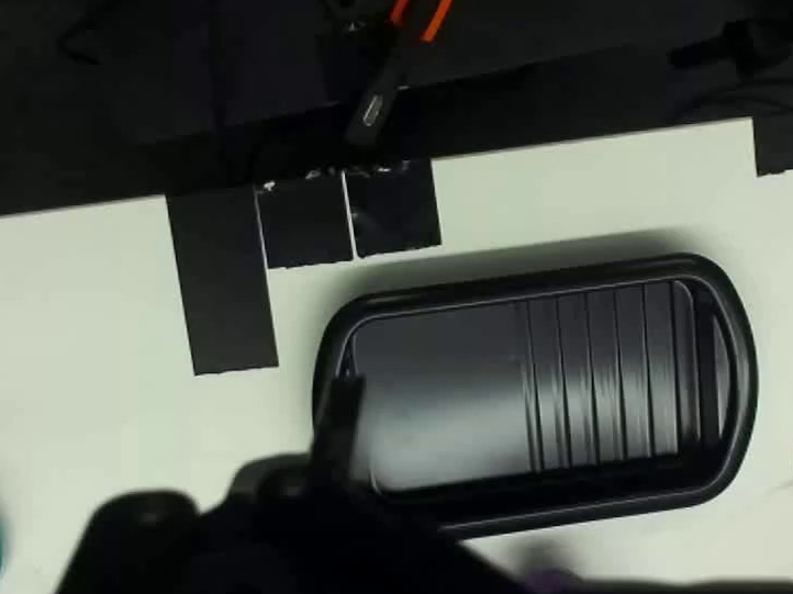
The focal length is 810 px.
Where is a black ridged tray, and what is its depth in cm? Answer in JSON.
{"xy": [595, 379], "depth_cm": 49.3}
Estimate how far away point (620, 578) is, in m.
0.527
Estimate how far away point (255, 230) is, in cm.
47.3
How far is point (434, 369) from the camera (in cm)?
48.6
